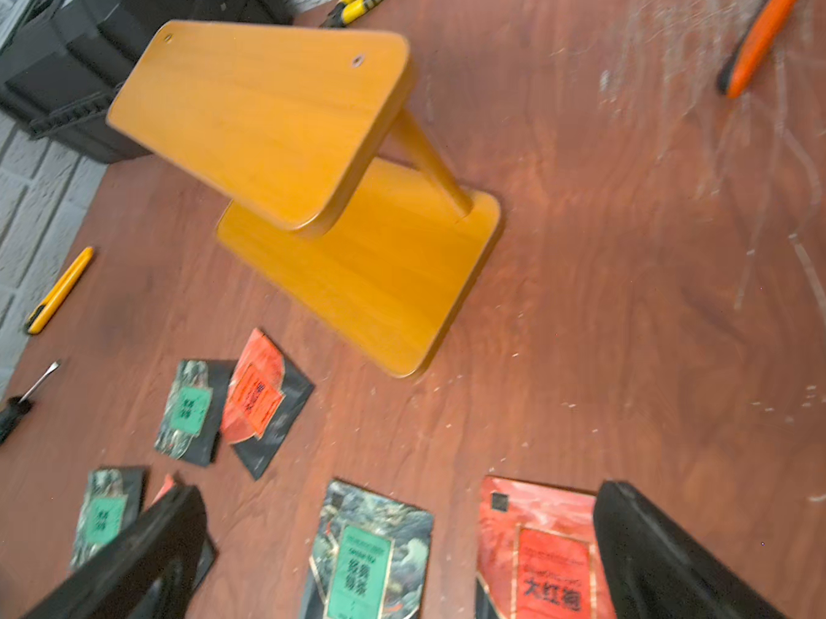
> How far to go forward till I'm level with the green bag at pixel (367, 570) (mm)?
88 mm
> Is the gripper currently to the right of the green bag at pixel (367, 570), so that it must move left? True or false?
true
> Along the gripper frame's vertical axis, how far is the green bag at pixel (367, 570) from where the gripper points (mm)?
177 mm down
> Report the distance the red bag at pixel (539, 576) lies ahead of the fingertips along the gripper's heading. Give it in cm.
6 cm
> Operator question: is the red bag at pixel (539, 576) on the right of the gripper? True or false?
true
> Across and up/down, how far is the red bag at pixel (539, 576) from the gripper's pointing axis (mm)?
70 mm right and 135 mm down
